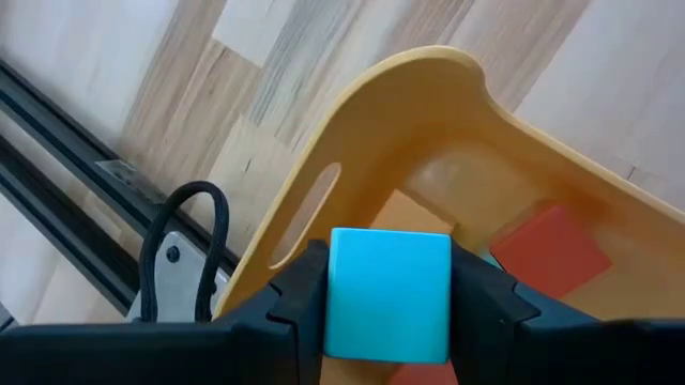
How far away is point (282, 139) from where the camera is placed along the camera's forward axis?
0.657 ft

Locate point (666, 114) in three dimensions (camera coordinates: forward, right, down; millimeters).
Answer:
(142, 133, -33)

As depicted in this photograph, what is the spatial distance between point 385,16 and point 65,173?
246mm

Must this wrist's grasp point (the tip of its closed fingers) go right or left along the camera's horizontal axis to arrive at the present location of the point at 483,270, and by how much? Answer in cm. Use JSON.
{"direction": "right", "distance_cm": 2.2}

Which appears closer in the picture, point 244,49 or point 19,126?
point 244,49

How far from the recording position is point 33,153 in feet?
0.844

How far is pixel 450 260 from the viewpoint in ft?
0.274

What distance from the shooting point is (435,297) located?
80mm

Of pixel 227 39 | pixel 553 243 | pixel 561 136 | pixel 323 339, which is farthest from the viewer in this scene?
pixel 227 39

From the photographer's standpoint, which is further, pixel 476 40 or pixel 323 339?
pixel 476 40

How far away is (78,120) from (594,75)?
0.323m

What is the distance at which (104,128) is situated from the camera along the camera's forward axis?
0.245 m

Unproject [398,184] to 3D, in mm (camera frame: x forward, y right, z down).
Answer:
(172, 26, -5)

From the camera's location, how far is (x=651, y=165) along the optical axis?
0.145m

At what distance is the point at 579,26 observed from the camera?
149 millimetres

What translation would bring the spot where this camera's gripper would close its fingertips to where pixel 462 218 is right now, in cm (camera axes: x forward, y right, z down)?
(5.6, 4.6, -0.8)

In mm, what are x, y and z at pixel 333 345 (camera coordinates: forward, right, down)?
(79, -3, 35)

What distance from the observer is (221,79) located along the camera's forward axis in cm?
21.0

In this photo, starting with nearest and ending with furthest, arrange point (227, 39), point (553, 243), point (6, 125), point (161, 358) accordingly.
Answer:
point (161, 358), point (553, 243), point (227, 39), point (6, 125)

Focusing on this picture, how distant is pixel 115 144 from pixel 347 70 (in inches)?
6.99

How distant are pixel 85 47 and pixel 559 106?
304 mm

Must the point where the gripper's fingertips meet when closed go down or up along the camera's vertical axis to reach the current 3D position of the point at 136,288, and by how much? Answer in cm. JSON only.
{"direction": "down", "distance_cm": 4.0}

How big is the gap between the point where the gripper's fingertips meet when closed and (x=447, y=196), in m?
0.072

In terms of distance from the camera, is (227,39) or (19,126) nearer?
(227,39)

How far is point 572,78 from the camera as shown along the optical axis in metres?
0.151

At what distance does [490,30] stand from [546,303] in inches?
5.49

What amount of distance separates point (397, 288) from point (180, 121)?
198 mm
